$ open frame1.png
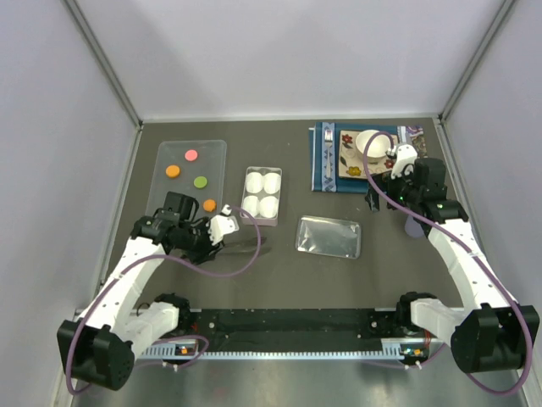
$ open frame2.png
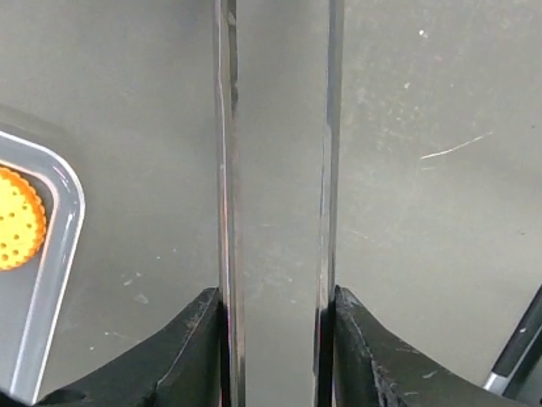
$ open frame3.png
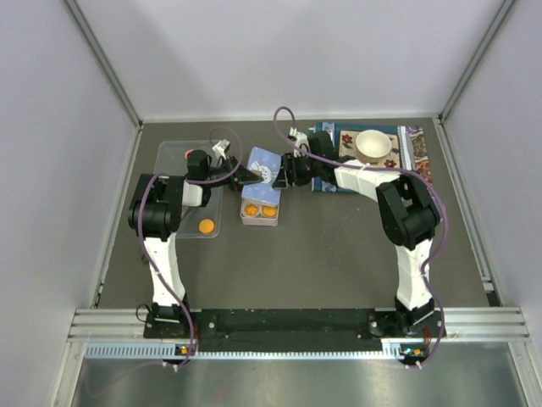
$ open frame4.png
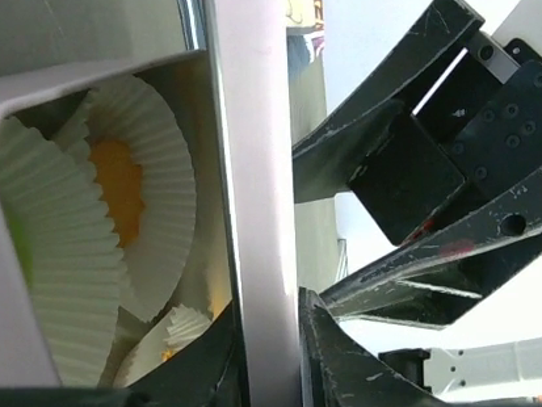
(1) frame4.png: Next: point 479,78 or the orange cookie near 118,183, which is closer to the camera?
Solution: The orange cookie near 118,183, by the look of it.
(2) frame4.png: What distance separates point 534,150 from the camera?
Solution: Depth: 19.8cm.
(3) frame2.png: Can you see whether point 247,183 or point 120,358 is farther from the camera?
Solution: It's point 247,183.
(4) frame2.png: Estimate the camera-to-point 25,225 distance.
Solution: 22.9cm or so.
